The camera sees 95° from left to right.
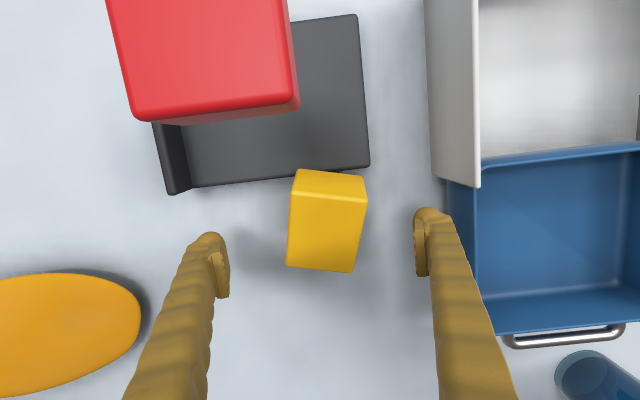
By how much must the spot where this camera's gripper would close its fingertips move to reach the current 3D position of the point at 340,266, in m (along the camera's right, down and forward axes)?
(0.017, 0.019, 0.006)

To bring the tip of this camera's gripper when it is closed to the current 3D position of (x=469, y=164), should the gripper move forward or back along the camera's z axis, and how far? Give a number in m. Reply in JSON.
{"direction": "back", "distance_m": 0.037}

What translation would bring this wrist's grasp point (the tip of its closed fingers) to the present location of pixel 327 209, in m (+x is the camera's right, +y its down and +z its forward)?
(0.006, -0.027, -0.018)

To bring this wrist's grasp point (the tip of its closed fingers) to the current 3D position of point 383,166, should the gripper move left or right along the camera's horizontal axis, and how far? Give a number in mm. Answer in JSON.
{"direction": "right", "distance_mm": 57}

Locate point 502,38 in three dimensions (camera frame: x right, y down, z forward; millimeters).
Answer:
(149, -132, 242)

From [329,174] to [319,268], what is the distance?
0.076 m

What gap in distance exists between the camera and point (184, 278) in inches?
6.31

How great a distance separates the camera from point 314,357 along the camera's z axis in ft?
1.003

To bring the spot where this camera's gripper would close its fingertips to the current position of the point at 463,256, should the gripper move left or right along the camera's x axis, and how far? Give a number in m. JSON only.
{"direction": "right", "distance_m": 0.072}

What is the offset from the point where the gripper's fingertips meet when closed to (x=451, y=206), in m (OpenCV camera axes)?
(0.110, -0.029, 0.016)

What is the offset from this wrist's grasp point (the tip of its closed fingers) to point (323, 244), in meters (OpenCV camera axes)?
(0.003, 0.000, -0.003)

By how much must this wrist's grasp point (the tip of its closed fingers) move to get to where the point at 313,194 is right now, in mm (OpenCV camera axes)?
(-4, -38, -22)

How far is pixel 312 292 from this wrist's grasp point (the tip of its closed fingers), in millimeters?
83

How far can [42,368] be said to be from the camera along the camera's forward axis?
27.7 cm

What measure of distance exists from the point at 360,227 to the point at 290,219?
5.2 cm

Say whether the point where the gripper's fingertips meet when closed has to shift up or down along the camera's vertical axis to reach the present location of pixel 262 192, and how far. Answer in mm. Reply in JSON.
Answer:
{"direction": "up", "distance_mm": 41}

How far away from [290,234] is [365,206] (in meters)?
0.060

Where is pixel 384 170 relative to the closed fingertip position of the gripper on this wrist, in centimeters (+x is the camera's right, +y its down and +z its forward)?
(5.8, -6.1, 3.6)

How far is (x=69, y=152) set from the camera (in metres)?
0.266

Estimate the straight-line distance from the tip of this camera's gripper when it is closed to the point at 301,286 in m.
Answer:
0.080
